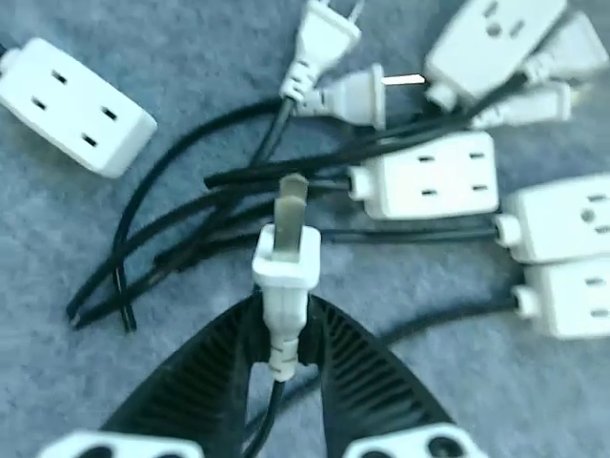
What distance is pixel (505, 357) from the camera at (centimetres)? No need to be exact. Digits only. 18
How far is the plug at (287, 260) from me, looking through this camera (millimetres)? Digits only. 104
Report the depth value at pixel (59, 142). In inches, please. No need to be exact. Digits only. 6
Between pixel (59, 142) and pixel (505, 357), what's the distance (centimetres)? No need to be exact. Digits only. 19
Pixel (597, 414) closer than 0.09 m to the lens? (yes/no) No.
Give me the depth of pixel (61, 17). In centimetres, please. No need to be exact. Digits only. 17
